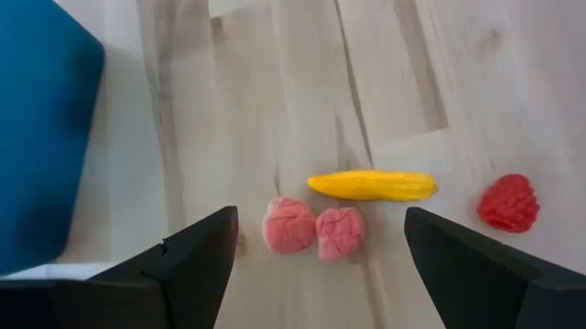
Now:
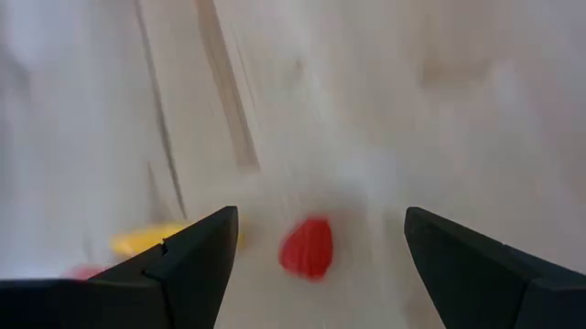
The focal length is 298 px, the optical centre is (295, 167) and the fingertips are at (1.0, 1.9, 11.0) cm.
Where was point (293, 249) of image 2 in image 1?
[493, 203]
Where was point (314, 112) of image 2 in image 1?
[510, 80]
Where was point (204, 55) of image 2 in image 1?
[396, 21]
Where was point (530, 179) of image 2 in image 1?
out of view
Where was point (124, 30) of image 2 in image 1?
out of view
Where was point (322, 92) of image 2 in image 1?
[520, 62]
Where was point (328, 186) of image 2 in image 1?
[520, 149]
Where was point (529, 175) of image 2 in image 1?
out of view
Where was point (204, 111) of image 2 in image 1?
[395, 75]
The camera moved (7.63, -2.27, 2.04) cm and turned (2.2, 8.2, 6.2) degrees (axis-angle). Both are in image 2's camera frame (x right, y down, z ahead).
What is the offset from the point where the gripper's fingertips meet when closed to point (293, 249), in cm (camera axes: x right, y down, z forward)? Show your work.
Same point in image 1: (493, 203)
Lens distortion: small
Without the rotation = (493, 203) rotated by (-2.2, -8.2, -6.2) degrees = (440, 194)
Parallax in x = 440 - 293 = 147 px
Pixels from centre = 440 - 295 = 145 px
Depth = (focal length * move right - pixels from centre * move ahead) / parallax = (298 * 7.63 - 145 * 2.04) / 147 = (2273.74 - 295.8) / 147 = 1977.94 / 147 = 13.5 cm
Right of the camera = (x - centre x) * depth / focal length = (293 - 295) * 13.5 / 298 = -0.1 cm
Down from the camera = (y - centre y) * depth / focal length = (249 - 167) * 13.5 / 298 = 3.7 cm
From the fingertips = (right, down, depth) - fingertips = (-0.1, 3.7, 13.5) - (1.0, 1.9, 11.0) = (-1.1, 1.8, 2.5) cm
Between the fingers? no
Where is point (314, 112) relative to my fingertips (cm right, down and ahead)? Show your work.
Same point in image 1: (510, 80)
Lens distortion: small
Without the rotation = (510, 80) rotated by (-2.2, -8.2, -6.2) degrees = (440, 81)
Parallax in x = 440 - 314 = 126 px
Pixels from centre = 440 - 295 = 145 px
Depth = (focal length * move right - pixels from centre * move ahead) / parallax = (298 * 7.63 - 145 * 2.04) / 126 = (2273.74 - 295.8) / 126 = 1977.94 / 126 = 15.7 cm
Right of the camera = (x - centre x) * depth / focal length = (314 - 295) * 15.7 / 298 = 1.0 cm
Down from the camera = (y - centre y) * depth / focal length = (112 - 167) * 15.7 / 298 = -2.9 cm
From the fingertips = (right, down, depth) - fingertips = (1.0, -2.9, 15.7) - (1.0, 1.9, 11.0) = (0.0, -4.8, 4.7) cm
Between the fingers? no
